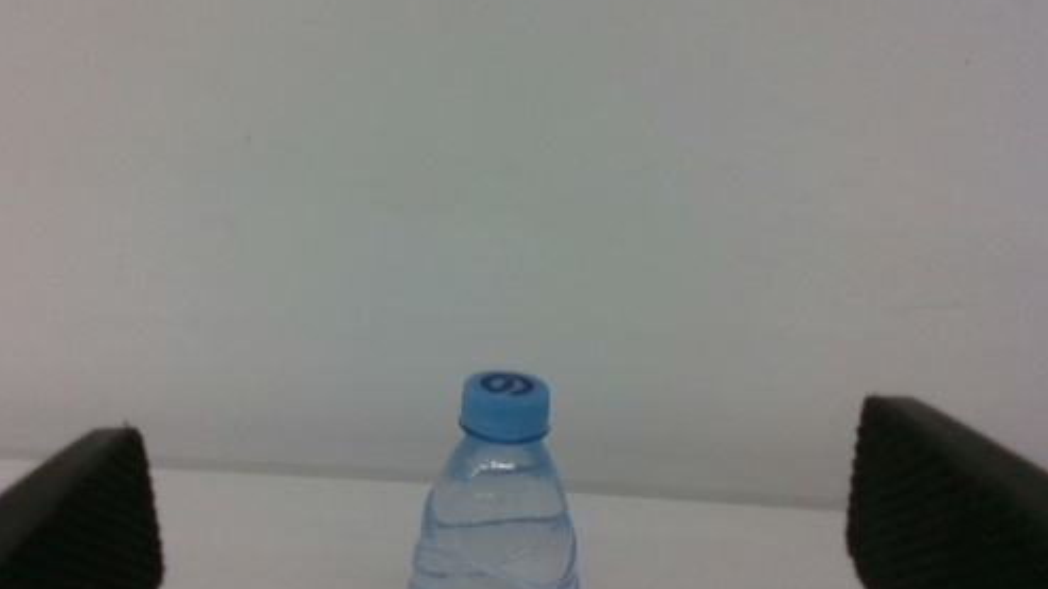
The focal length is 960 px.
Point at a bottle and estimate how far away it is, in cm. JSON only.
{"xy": [494, 564], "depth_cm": 34.0}
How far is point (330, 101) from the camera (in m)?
0.594
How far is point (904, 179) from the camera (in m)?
0.596
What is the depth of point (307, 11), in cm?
57.9
